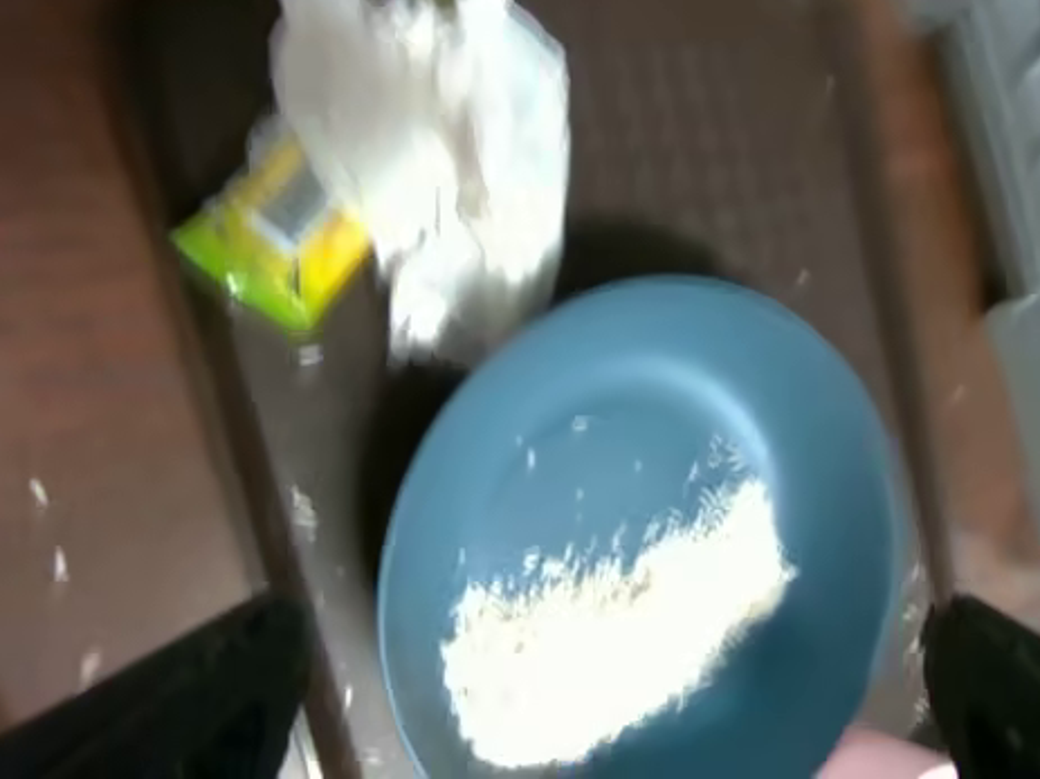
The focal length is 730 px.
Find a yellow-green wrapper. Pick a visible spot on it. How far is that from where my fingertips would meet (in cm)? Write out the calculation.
Where the fingertips would meet: pixel (608, 634), depth ≈ 9.5 cm
Yellow-green wrapper: pixel (277, 239), depth ≈ 21.4 cm
Ahead = object depth − fingertip depth = 21.4 − 9.5 = 11.9 cm
Right of the fingertips ≈ -9.9 cm
Down from the fingertips ≈ -7.4 cm
Total distance = √(ahead² + right² + down²) = √(11.9² + (-9.9)² + (-7.4)²) = 17.2 cm
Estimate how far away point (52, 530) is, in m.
0.211
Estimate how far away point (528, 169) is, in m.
0.233
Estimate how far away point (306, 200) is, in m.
0.217
